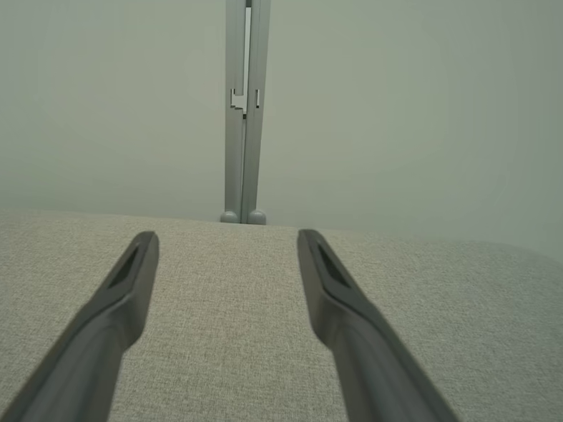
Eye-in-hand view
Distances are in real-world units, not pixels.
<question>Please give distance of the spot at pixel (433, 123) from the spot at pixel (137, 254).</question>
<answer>68.7 cm</answer>
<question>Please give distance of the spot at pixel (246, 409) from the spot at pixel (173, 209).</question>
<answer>54.8 cm</answer>
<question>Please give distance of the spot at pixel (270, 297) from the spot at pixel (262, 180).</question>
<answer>41.8 cm</answer>
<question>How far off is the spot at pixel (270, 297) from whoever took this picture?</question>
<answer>30.7 cm</answer>
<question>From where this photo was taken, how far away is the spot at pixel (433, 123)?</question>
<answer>68.3 cm</answer>
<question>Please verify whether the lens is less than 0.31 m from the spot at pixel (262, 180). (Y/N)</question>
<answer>N</answer>
